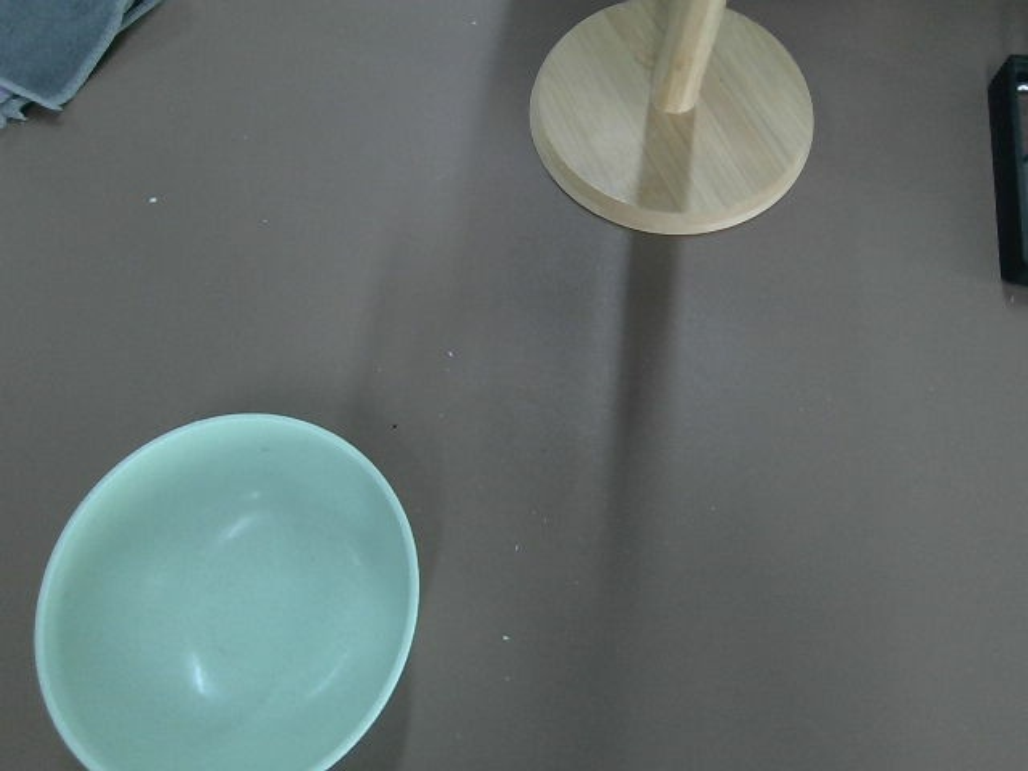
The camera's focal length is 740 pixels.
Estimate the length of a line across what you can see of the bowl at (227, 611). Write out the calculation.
True size ≈ 13.3 cm
Edge pixels: (40, 592), (416, 592)
Apparent size = 416 - 40 = 376 px
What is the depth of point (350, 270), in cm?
37.2
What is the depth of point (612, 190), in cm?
37.4
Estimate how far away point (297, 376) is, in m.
0.35
